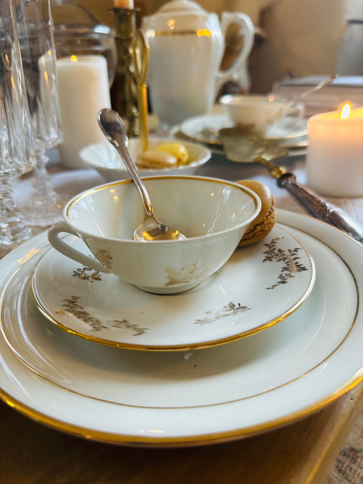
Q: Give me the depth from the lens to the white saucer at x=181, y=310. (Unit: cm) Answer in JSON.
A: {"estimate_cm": 30.9}
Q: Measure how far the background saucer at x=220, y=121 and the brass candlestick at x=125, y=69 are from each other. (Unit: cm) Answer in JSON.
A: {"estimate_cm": 13.1}
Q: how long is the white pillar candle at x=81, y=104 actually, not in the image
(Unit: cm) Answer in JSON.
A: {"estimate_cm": 11.6}
